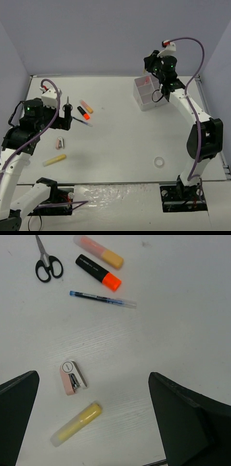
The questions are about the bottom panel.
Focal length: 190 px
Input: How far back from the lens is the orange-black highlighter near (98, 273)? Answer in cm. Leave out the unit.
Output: 38.5
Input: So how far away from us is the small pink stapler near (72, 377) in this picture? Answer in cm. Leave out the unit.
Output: 36.2
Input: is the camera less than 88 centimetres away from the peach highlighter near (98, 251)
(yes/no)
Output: Yes
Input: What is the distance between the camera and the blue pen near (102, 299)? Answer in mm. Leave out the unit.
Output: 390
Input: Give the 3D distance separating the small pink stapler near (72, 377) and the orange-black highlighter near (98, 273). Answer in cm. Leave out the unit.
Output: 21.8
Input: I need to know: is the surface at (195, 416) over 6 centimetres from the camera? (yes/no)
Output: Yes
